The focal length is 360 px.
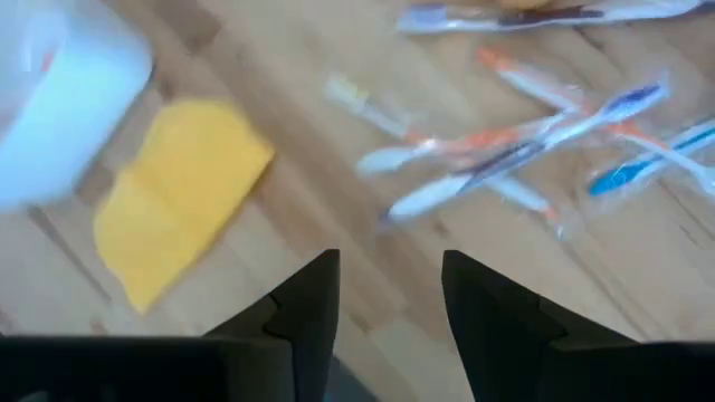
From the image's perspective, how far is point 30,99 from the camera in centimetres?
24.4

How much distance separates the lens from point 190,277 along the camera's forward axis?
0.318 meters

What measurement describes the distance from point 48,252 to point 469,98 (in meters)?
0.415

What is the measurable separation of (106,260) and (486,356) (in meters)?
0.367

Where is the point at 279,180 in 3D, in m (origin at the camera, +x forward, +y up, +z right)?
(0.287, 0.017, -0.062)

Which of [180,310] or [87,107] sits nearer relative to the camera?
[87,107]

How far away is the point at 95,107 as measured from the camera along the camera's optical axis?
0.932 feet

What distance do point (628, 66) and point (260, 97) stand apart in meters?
0.253

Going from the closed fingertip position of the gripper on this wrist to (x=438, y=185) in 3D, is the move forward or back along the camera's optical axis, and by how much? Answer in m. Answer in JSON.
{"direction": "forward", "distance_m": 0.150}

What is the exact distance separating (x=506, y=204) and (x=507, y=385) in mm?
199

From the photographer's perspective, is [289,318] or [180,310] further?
[180,310]

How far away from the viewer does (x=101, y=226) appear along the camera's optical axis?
12.97 inches

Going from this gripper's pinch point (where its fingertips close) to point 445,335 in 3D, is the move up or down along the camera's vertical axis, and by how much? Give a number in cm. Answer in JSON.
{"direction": "down", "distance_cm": 8.2}

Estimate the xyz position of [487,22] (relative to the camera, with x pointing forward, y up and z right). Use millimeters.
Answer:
(239, 119, 86)

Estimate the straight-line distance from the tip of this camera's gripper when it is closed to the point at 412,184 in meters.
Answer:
0.160

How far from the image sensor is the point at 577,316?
6.6cm

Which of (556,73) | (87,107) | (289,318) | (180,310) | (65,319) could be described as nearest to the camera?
(289,318)

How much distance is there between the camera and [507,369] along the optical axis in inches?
2.70

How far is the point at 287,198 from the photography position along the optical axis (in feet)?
0.944

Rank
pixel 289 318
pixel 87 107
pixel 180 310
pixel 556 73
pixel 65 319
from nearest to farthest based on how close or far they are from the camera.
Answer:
pixel 289 318, pixel 556 73, pixel 87 107, pixel 180 310, pixel 65 319

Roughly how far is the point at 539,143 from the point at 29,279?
0.485 m

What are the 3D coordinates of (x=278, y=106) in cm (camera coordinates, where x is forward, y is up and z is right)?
(28.0, 7.4, -6.2)

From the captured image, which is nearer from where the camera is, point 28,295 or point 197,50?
point 197,50

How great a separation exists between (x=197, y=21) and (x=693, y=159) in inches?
14.31

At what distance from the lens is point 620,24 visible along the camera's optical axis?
0.730ft

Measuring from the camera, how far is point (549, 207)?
24.4 centimetres

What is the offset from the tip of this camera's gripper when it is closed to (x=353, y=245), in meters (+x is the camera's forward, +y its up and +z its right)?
(0.171, -0.015, -0.014)
